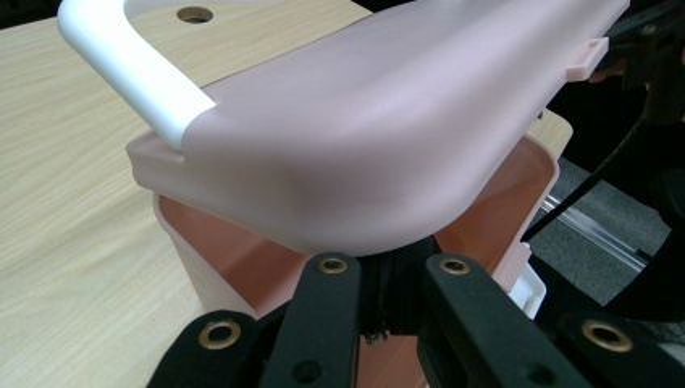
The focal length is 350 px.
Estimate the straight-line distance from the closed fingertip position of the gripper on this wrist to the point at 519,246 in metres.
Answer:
0.116

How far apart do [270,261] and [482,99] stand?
0.236 metres

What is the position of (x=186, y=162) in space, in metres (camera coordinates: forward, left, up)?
(0.116, 0.051, 0.010)

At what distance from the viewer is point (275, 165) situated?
8.1 centimetres

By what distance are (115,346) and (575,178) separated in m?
1.576

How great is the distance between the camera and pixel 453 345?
0.061 m

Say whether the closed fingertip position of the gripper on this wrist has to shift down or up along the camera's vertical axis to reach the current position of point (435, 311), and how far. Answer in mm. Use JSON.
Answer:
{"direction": "down", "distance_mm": 17}

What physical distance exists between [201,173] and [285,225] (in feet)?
0.130

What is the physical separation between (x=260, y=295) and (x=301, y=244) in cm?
20.5

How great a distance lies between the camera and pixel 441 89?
84mm

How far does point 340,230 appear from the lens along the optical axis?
0.271ft

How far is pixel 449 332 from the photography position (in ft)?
0.205

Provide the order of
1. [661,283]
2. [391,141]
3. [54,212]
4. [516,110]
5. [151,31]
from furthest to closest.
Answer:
1. [151,31]
2. [661,283]
3. [54,212]
4. [516,110]
5. [391,141]

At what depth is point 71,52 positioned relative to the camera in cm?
41.2

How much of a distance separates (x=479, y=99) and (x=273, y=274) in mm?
233

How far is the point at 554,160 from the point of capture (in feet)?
0.760

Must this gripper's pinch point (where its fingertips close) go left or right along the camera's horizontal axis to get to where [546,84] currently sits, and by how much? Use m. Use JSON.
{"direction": "right", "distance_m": 0.069}

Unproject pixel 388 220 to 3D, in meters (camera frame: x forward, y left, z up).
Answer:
(0.081, -0.011, -0.006)

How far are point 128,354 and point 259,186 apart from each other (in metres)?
0.223

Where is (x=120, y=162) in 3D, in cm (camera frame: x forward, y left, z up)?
(32.9, 20.9, 2.9)

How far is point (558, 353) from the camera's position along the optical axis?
0.165ft

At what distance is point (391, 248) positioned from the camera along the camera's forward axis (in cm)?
8.3

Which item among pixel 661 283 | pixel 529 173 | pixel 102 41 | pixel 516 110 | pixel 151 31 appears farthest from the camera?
pixel 151 31

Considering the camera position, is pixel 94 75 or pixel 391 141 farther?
pixel 94 75

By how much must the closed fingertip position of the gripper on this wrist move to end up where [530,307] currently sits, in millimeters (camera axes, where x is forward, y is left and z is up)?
(81, -95, -57)

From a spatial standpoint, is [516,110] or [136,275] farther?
[136,275]
